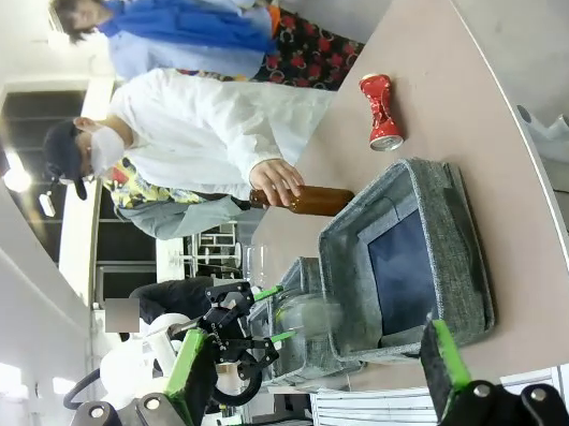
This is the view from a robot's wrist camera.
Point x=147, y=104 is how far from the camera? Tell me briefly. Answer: The camera is 39.8 inches from point x=147, y=104.
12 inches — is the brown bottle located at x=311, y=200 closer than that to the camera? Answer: No
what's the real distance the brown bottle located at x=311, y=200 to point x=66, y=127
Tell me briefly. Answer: About 29.1 inches apart.
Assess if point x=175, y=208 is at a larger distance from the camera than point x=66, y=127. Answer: Yes
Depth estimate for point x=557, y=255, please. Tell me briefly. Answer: The camera is 12.3 inches from point x=557, y=255.
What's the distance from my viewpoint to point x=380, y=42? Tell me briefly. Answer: It's about 25.2 inches away.
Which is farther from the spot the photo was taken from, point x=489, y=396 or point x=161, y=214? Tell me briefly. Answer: That would be point x=161, y=214.
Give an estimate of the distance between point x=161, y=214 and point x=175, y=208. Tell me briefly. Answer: That's roughly 2.8 inches.
